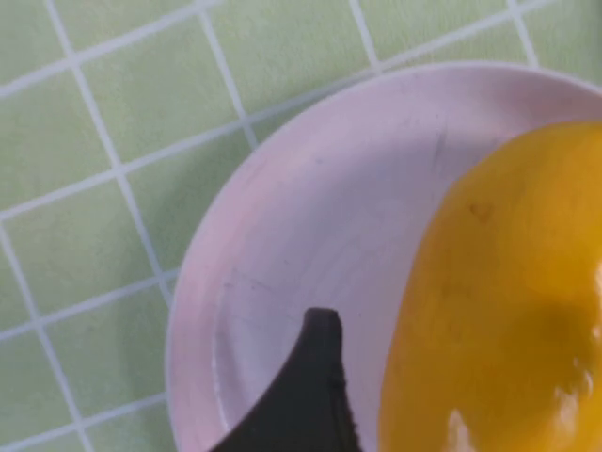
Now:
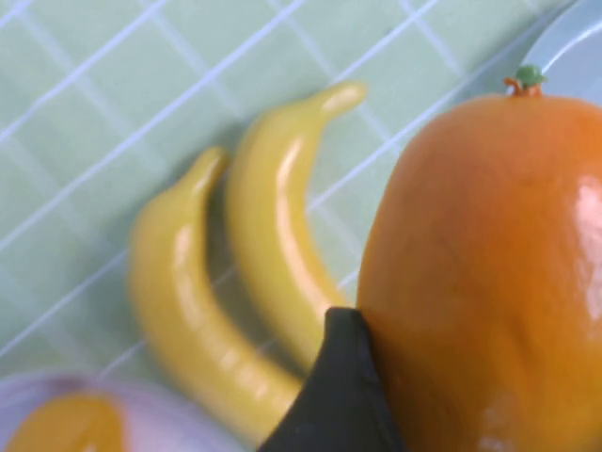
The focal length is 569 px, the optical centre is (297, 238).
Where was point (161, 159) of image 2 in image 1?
out of view
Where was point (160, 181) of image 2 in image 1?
out of view
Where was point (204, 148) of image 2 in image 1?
out of view
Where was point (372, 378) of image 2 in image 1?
on the gripper
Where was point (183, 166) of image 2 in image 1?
out of view
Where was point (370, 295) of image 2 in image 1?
moved
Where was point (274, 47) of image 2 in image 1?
out of view
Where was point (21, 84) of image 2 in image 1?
out of view
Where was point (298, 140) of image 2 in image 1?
out of view
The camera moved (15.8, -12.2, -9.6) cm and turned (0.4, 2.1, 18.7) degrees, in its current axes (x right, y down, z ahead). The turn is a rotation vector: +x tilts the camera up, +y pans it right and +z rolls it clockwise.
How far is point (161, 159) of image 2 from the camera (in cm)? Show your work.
Same point in image 1: out of view, so can't triangulate
Depth ≈ 28.7 cm
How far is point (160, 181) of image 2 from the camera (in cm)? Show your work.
Same point in image 1: out of view, so can't triangulate
Depth ≈ 28.7 cm
